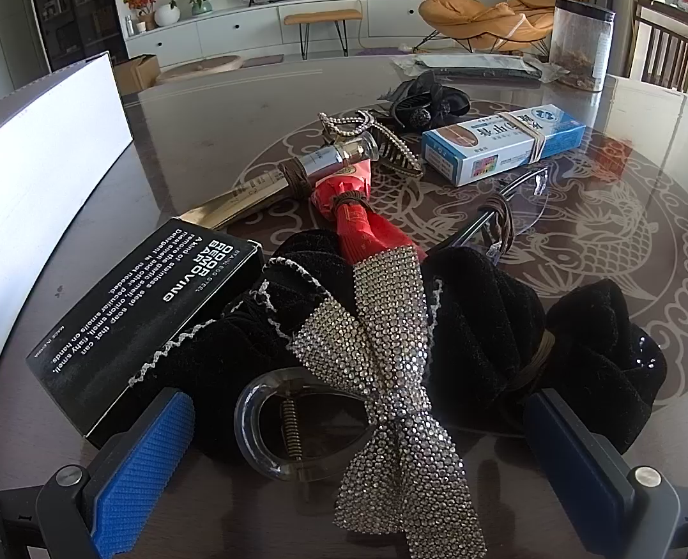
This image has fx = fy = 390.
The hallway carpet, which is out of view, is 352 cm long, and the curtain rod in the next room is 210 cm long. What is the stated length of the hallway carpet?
352 cm
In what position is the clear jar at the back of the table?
Standing upright.
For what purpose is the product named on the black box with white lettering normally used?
It is used to remove odors from the hands.
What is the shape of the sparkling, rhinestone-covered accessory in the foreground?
It is shaped like a bow.
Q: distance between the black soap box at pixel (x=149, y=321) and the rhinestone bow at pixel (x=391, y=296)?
Around 9.3 centimetres, point to point.
